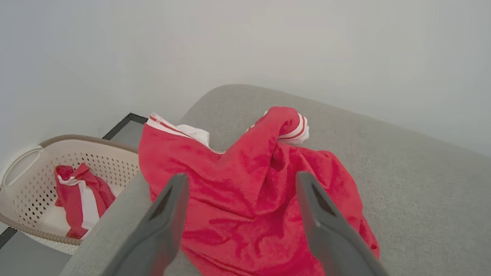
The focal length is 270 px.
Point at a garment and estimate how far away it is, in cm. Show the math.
Position in the image: (249, 220)
Edge pixels: (189, 258), (347, 171)
Span in the image = √((347 - 189)² + (258 - 171)²) = 180 px
Real span ≈ 19.3 cm
Depth = focal length × real span / span in the image = 270 × 19.3 / 180 = 28.9 cm
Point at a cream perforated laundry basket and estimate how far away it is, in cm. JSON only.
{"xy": [22, 165], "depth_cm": 56.3}
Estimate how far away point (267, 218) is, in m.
0.271
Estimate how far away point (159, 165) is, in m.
0.302
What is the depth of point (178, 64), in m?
0.734
